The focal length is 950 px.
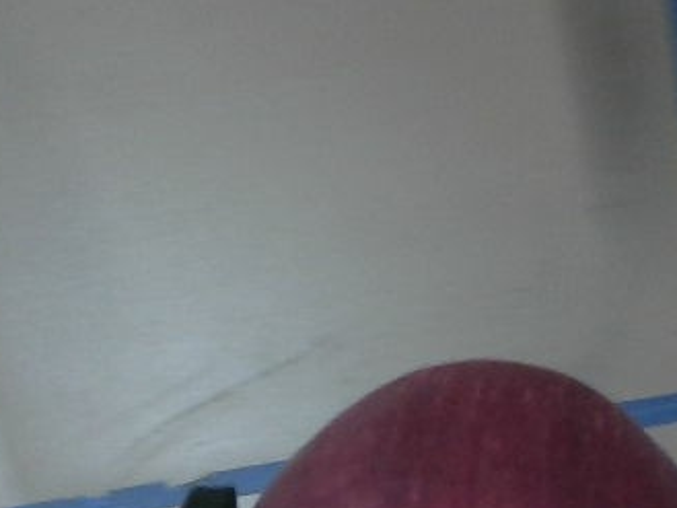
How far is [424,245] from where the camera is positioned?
0.30m

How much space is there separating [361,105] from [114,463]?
0.15 metres

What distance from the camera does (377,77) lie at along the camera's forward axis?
0.938ft

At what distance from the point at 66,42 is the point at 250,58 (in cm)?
5.8

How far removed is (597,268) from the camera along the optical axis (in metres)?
0.29

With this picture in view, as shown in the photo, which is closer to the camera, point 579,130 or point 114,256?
point 579,130

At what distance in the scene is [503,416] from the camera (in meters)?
0.14

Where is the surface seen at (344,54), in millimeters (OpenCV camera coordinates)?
(2, -61, 285)

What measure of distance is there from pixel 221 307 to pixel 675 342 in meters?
0.14

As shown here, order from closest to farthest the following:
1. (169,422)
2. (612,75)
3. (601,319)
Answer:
1. (612,75)
2. (601,319)
3. (169,422)

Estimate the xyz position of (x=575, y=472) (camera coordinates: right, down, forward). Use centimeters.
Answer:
(3.3, 3.0, 13.4)

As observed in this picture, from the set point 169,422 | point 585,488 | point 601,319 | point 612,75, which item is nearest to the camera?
point 585,488

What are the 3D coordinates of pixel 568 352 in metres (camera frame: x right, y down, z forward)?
(0.073, 0.031, 0.300)

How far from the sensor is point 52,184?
310 mm

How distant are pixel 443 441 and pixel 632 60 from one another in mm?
175

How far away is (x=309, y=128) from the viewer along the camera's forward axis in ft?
0.96

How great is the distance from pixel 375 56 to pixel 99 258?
0.11 meters

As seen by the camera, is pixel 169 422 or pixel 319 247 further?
pixel 169 422

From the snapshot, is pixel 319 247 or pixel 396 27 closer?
pixel 396 27

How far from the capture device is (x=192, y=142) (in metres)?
0.30

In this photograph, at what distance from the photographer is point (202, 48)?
291 millimetres

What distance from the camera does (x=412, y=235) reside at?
0.976 feet

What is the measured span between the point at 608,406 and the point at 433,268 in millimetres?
149
